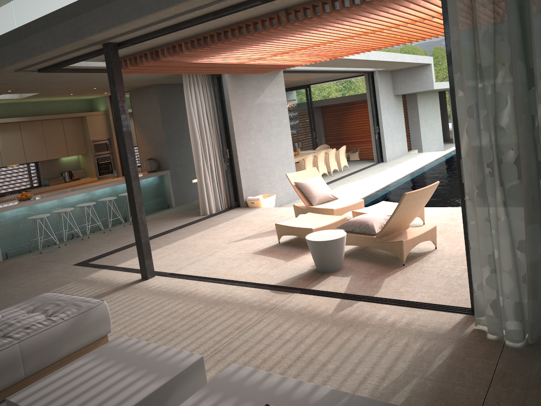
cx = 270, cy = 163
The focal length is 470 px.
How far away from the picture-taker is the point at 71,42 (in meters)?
5.35

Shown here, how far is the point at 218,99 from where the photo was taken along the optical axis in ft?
32.3

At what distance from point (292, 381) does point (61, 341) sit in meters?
2.09

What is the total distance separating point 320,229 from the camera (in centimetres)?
631

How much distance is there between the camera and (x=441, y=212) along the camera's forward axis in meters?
7.29

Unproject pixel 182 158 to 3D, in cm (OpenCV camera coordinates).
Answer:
(-219, -13, 1154)

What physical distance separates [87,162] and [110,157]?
0.56 meters

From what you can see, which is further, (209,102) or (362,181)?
(362,181)

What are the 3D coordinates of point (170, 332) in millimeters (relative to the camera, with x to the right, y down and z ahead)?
(-906, 1528, 4224)

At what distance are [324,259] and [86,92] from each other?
7744mm

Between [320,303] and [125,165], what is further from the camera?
[125,165]

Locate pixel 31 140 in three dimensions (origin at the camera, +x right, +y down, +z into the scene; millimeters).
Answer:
(-5535, -530, 10810)

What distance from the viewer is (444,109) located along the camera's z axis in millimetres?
28728

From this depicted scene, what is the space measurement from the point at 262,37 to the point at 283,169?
5927mm

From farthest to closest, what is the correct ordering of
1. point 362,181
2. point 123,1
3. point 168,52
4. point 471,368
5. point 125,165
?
1. point 362,181
2. point 168,52
3. point 125,165
4. point 123,1
5. point 471,368

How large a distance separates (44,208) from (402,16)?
719 cm

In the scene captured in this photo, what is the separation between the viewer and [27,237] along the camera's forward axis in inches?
336

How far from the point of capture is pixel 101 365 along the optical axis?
3258 mm

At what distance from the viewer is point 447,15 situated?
359cm

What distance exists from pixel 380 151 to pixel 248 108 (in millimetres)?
7976

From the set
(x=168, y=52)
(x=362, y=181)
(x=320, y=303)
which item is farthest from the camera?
(x=362, y=181)

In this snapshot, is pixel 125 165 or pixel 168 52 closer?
pixel 125 165

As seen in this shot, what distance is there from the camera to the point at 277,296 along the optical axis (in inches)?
187
